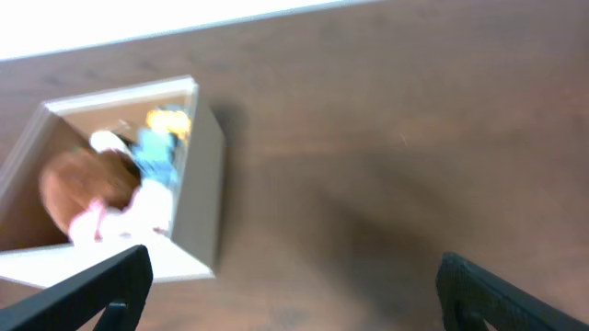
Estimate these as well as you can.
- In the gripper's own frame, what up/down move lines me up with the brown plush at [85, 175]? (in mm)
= 63 down
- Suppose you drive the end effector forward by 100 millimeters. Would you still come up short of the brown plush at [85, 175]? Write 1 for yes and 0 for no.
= 1
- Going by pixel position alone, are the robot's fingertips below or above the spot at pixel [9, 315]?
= above
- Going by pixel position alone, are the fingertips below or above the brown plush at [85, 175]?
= below
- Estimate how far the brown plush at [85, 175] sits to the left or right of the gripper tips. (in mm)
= 209 to the left
